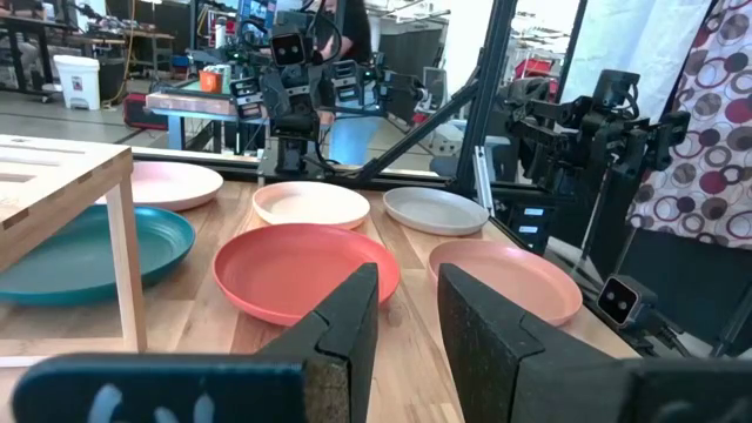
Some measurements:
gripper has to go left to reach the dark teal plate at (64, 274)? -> yes
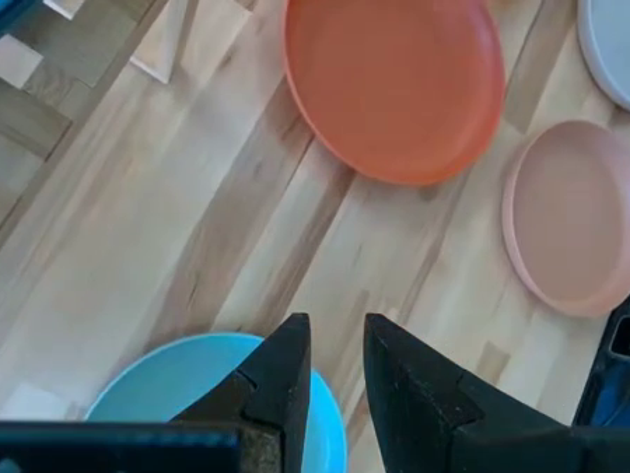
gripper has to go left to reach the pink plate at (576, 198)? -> no
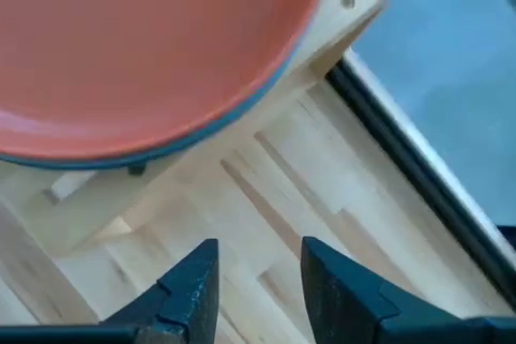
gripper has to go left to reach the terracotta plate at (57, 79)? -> yes
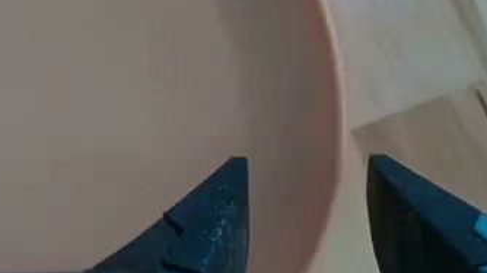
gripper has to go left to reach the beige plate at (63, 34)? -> yes
